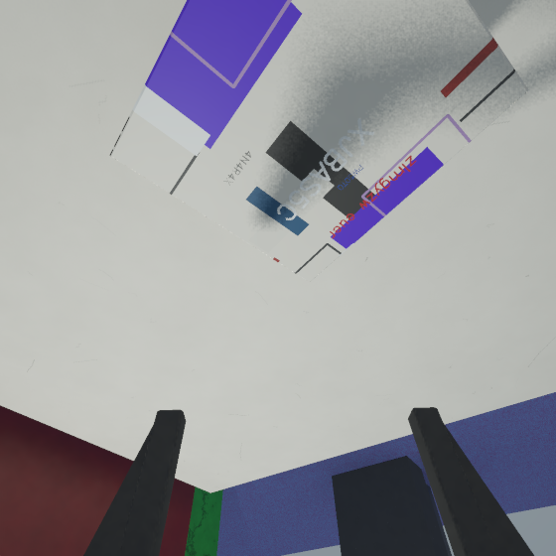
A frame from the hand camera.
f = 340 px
Between the point at column 501, row 236 and the box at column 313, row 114, which lies closer to the gripper fingers?
The box, it's closer.

Estimate the straight-line distance from the gripper tips to the point at column 203, row 4.
roughly 132 mm

how far till the fingertips are even with the point at column 25, row 53
150 mm.

The point at column 25, row 53 is on the left or the right of the end effector?
Left, no doubt.

